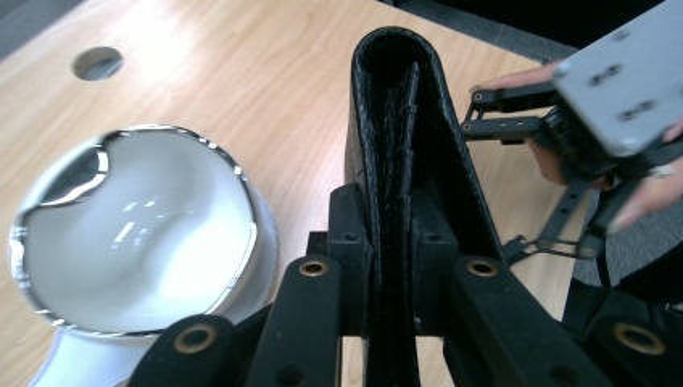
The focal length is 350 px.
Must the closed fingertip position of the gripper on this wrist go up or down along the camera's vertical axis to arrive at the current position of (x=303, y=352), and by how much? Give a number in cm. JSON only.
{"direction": "down", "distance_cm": 1.7}

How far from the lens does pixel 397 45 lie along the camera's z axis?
99mm

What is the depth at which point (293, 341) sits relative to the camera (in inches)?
2.18

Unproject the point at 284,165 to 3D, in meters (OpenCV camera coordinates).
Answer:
(-0.054, -0.027, 0.330)

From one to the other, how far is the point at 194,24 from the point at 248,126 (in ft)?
0.529

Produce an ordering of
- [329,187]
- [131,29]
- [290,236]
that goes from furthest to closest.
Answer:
[131,29]
[329,187]
[290,236]

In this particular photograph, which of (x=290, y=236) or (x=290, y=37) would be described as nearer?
(x=290, y=236)

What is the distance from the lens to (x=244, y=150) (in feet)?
1.097

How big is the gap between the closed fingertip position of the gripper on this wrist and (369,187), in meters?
0.027

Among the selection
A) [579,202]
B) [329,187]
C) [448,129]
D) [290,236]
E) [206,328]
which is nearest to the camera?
[206,328]

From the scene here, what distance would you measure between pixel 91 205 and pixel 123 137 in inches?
1.81

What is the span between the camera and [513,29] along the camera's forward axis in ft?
4.391

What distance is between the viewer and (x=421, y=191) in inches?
4.01

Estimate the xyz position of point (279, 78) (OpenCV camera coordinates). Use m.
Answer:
(-0.067, -0.124, 0.375)

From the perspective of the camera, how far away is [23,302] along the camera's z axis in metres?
0.267

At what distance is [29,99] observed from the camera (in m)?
0.348

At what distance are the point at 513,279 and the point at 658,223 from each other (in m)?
1.339

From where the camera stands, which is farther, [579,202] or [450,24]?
[450,24]

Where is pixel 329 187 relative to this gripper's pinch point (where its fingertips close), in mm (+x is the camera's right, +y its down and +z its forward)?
(-21, -13, 208)

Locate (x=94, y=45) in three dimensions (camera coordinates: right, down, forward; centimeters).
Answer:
(-27.3, -16.3, 38.1)

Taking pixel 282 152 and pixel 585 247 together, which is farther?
pixel 282 152

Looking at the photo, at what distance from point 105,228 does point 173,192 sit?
0.053 m

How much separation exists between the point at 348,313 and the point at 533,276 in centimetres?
26.9

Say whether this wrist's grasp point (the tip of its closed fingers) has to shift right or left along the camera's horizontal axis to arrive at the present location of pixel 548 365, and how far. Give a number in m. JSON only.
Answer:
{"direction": "right", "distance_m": 0.020}

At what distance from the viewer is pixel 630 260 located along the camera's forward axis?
0.991m

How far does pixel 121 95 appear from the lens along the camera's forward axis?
1.164 ft

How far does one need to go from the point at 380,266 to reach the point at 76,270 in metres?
0.213
